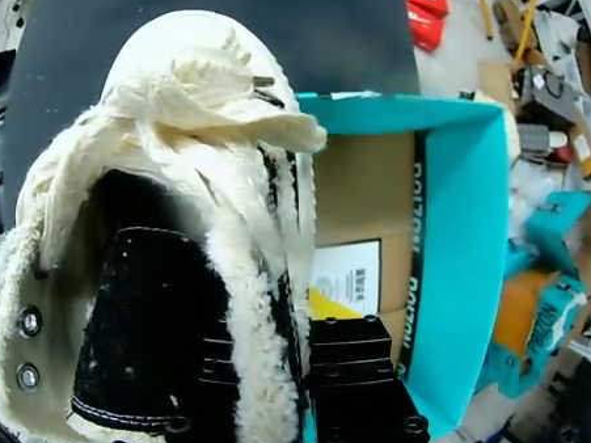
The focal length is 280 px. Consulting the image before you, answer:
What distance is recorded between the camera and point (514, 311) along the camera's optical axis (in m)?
0.94

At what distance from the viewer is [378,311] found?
36.9 centimetres

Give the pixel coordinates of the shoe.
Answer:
(161, 262)

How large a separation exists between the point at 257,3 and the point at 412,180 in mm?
318

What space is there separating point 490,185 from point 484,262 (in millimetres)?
78

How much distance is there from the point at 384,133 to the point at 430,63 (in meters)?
1.14

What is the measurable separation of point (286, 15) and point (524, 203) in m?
1.38

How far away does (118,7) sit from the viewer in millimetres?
251

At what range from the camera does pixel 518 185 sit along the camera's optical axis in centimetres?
101.2

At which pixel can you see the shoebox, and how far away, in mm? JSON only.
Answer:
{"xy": [456, 236], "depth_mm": 271}

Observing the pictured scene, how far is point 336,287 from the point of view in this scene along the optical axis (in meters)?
0.35

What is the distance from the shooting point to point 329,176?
328 millimetres

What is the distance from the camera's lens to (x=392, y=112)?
21.2 cm

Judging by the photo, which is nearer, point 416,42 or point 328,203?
point 328,203

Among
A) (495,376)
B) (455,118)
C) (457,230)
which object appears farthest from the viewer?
(495,376)

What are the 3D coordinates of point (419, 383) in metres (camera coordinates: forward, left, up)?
(0.333, -0.181, -0.247)

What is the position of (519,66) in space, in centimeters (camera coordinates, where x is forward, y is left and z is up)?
(104.3, -134.5, 87.9)

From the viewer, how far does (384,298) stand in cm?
36.5

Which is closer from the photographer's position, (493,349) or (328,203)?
(328,203)
